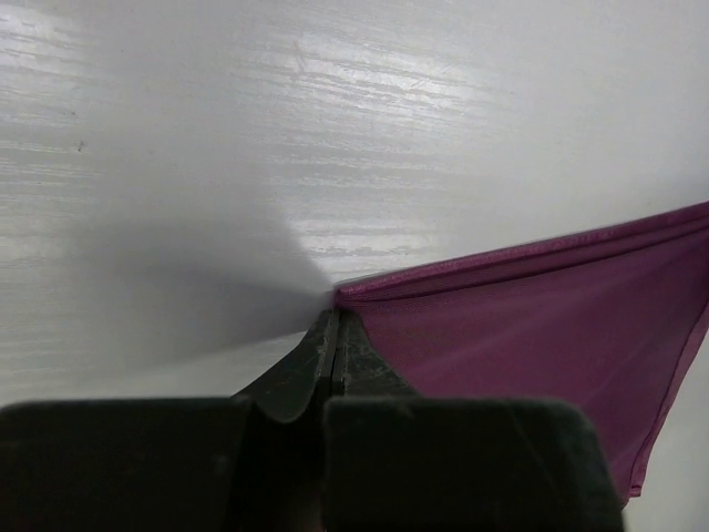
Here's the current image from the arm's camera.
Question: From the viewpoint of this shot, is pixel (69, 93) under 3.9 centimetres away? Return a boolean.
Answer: False

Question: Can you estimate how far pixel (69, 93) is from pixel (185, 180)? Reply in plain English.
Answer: The actual distance between pixel (185, 180) and pixel (69, 93) is close to 30 millimetres.

